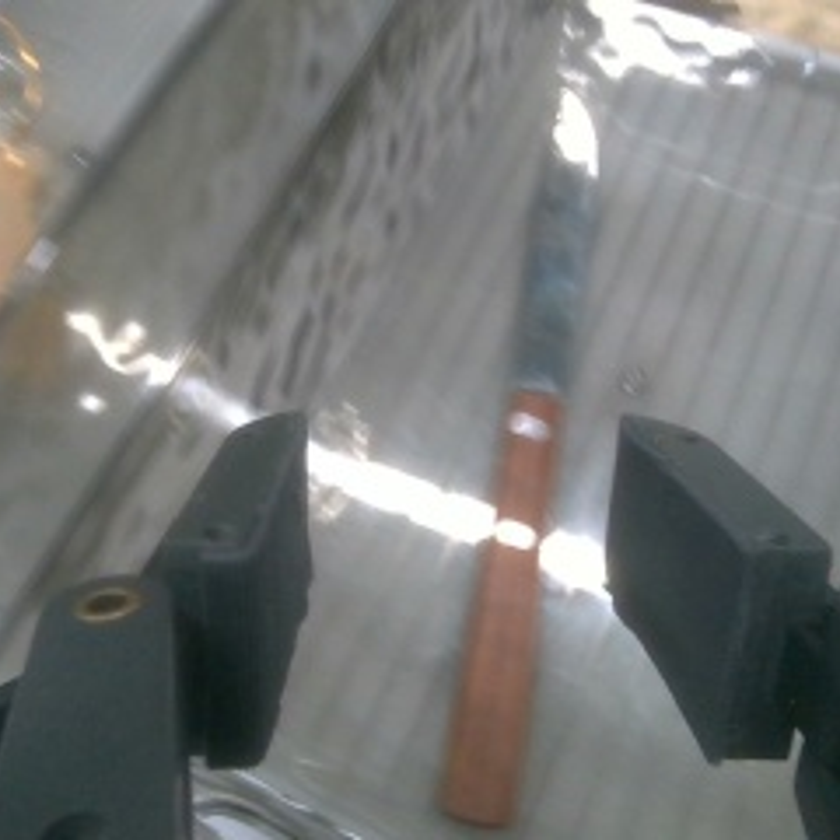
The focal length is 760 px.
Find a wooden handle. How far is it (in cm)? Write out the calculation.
Location: (481, 764)
Opposite edges: (473, 604), (536, 612)
Size in pixels = √((536 − 473)² + (612 − 604)²) = 64 px
Real size ≈ 1.5 cm
Distance from the camera = focal length × real size ÷ size in pixels = 760 × 1.5 ÷ 64 = 17.8 cm
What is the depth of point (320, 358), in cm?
19.4
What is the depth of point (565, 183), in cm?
22.6
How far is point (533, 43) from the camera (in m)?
0.244
